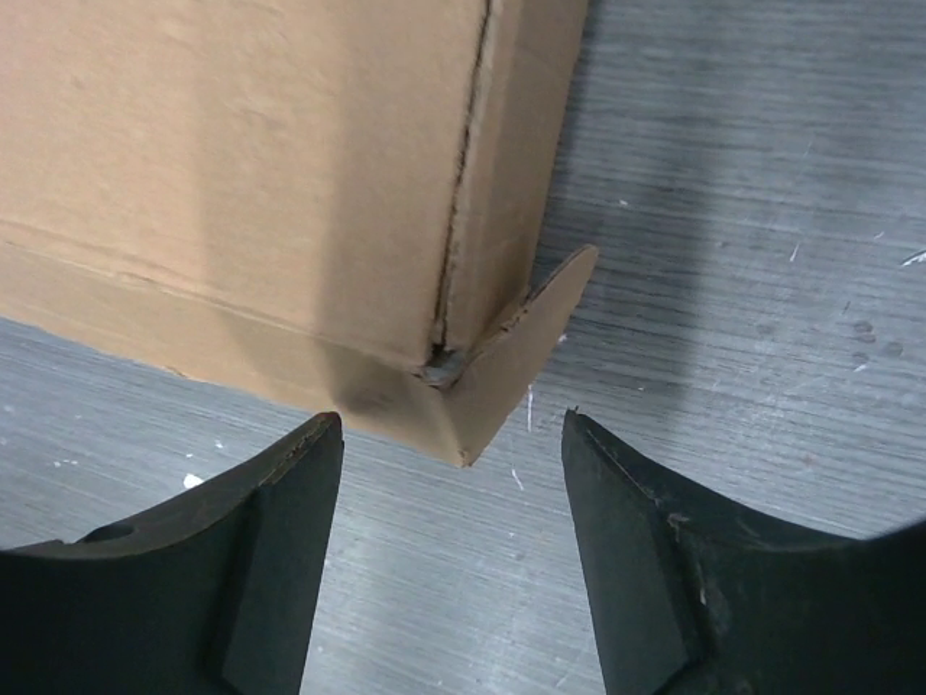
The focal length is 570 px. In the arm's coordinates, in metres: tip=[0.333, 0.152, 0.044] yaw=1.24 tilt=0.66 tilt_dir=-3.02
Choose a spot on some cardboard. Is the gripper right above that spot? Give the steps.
Cardboard: at (275, 199)
Going straight down, the gripper lands at: (446, 422)
Error right in the image ≈ -0.025 m
Error up in the image ≈ 0.057 m
Image right, in the arm's axes = (cos(yaw), sin(yaw)) = (cos(1.24), sin(1.24)) = (0.325, 0.946)
Image up, in the arm's axes = (-sin(yaw), cos(yaw)) = (-0.946, 0.325)
Move = error right * image right + error up * image up = -0.025 * (0.325, 0.946) + 0.057 * (-0.946, 0.325) = (-0.062, -0.005) m
Target = tip + move = (0.333, 0.152) + (-0.062, -0.005) = (0.271, 0.147) m
Distance to move = sqrt((-0.062)^2 + (-0.005)^2) = 0.062 m
Lined up (within 0.02 m)? 0.062 >= 0.02, so no
